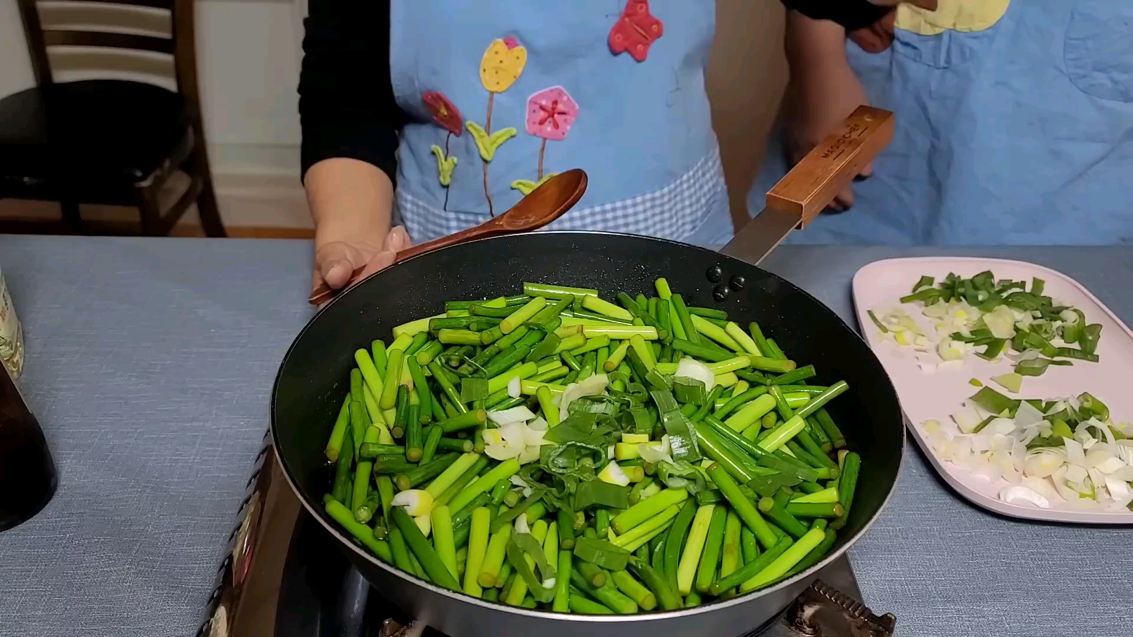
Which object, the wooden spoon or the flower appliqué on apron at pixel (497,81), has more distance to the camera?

flower appliqué on apron

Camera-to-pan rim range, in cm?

51.4

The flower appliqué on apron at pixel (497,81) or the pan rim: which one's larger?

pan rim

